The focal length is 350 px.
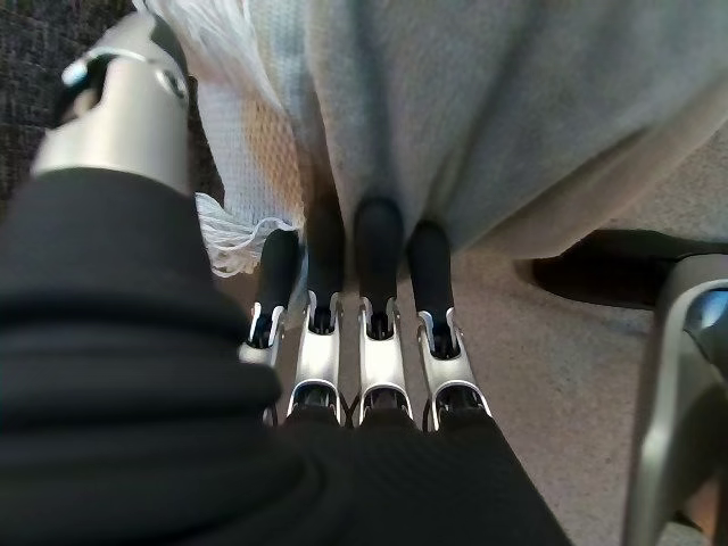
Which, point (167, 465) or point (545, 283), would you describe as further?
point (545, 283)

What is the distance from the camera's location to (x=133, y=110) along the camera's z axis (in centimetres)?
6.5

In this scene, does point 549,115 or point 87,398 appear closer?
point 87,398

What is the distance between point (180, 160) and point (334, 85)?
4.6 cm

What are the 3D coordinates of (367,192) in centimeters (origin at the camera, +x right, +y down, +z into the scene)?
(1.0, -1.8, 11.4)

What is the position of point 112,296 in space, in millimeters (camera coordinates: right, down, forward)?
(-28, 6, 46)

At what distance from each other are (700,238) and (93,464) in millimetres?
442

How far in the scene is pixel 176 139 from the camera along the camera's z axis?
0.069 metres

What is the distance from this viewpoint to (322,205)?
12.2 centimetres

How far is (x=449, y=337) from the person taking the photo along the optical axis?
0.345 feet

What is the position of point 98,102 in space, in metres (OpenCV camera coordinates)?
(-0.039, -0.024, 0.062)

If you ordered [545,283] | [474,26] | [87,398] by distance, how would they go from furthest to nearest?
[545,283] > [474,26] > [87,398]

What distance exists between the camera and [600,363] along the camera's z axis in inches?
14.73

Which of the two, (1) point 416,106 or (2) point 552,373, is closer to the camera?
(1) point 416,106

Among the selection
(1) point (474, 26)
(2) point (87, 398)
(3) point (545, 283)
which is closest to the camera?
(2) point (87, 398)

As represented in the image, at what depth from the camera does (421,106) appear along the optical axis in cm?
9.7

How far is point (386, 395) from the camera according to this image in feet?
0.297

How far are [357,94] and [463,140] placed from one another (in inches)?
1.33

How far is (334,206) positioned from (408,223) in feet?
0.085

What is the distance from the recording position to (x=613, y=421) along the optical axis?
0.373 metres

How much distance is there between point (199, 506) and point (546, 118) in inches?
4.52

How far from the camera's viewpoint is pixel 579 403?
38.8cm

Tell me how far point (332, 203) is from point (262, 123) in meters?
0.033
